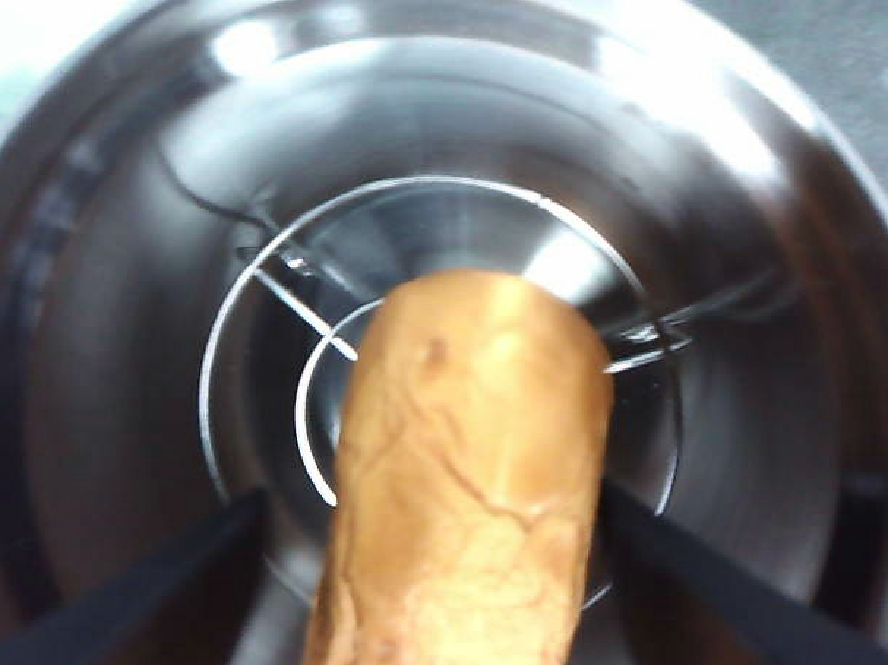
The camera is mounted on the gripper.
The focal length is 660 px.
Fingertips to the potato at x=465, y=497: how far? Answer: 2.5 centimeters
